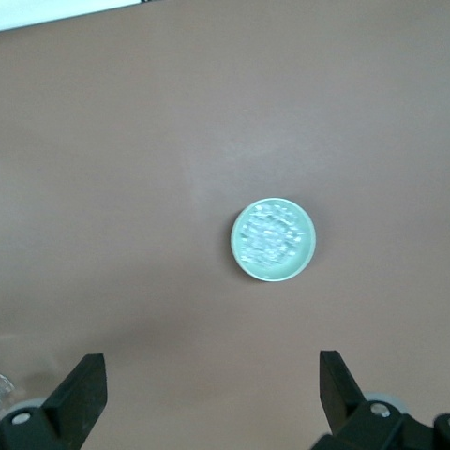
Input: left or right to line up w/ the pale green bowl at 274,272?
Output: right
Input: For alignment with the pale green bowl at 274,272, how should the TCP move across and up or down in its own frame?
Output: right by 7.5 cm; down by 6.6 cm
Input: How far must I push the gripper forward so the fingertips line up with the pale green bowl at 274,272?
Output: ~43.0 cm
